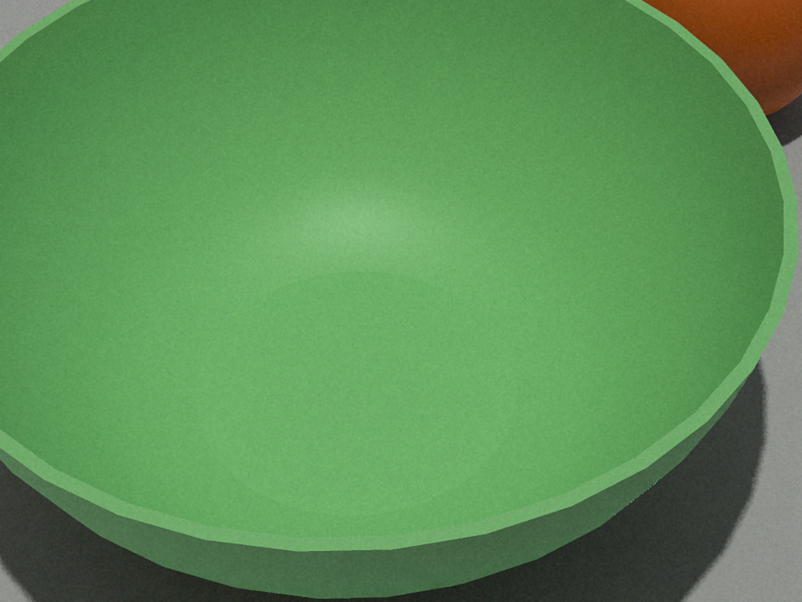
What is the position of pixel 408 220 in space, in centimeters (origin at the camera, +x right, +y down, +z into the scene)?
(0.2, -2.1, 43.9)

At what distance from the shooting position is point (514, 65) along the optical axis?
428mm

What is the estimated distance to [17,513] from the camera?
385 mm

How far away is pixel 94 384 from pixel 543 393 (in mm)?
107

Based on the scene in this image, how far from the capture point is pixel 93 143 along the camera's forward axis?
1.361ft

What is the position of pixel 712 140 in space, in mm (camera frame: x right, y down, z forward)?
(73, -38, 389)

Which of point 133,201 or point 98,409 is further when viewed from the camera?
point 133,201

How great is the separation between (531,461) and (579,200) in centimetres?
7.3

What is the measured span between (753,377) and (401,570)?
144 mm

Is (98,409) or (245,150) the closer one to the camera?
(98,409)

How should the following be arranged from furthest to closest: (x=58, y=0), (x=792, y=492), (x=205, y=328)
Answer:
1. (x=58, y=0)
2. (x=205, y=328)
3. (x=792, y=492)

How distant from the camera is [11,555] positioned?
37.7cm

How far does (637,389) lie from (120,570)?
0.409 ft

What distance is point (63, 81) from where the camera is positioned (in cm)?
40.6

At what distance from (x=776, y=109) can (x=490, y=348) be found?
0.115m

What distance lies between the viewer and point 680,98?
39.7 centimetres

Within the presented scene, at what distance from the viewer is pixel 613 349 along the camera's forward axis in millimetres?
398

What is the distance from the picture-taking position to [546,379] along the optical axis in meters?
0.404

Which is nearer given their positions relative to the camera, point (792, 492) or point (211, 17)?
point (792, 492)

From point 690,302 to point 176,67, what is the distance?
144 millimetres

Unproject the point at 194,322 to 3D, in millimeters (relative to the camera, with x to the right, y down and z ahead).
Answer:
(-52, 5, 419)

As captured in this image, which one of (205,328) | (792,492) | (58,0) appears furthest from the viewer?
(58,0)

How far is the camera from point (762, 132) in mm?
369
